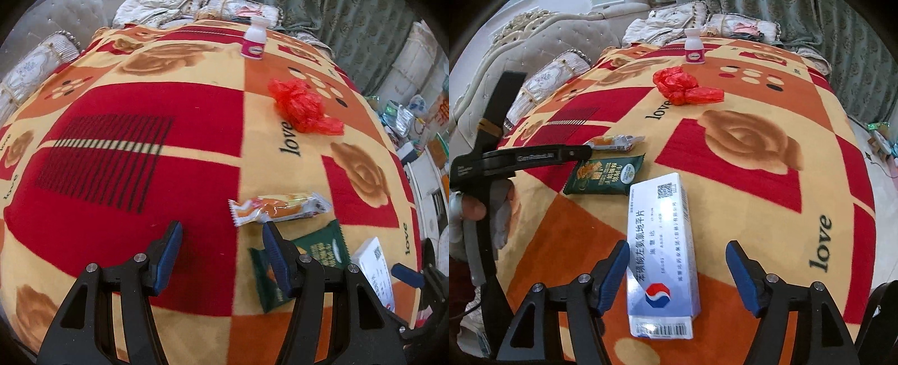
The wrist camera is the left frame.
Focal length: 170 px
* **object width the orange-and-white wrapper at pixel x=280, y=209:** 2.1 centimetres
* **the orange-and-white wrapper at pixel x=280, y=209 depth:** 12.1 centimetres
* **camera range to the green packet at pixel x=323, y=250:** 11.7 centimetres
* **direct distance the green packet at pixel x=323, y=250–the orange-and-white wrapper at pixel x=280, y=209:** 5.3 centimetres
